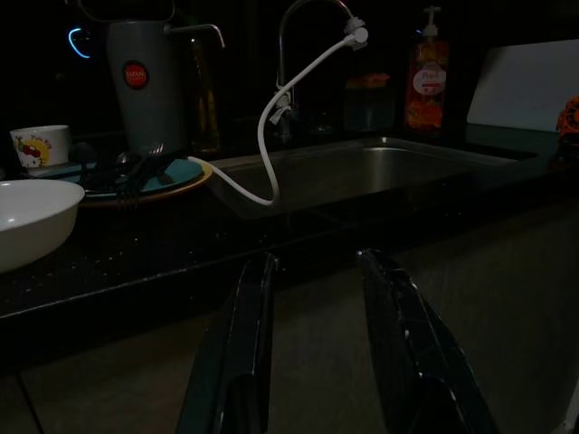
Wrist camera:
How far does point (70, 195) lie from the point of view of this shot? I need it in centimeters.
35.9
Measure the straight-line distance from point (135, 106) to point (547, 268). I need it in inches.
30.5
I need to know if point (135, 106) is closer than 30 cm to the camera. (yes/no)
No
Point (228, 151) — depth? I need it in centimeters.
78.5
